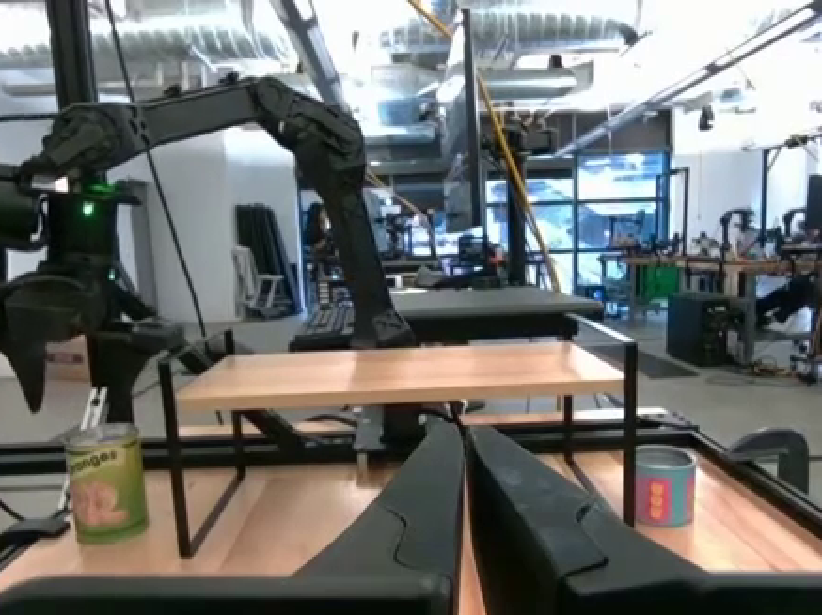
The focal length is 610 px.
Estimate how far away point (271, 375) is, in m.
0.59
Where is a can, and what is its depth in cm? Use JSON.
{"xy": [104, 457], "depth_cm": 56.9}
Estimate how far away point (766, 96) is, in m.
5.21
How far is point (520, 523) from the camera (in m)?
0.07
